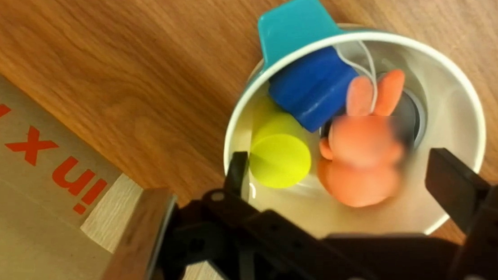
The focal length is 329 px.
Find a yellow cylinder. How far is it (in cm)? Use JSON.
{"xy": [280, 160], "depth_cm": 15.9}
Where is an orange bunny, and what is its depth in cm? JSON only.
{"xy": [358, 180], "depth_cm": 18.6}
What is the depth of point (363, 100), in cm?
17.1
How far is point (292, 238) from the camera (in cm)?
8.6
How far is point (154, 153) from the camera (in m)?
0.227
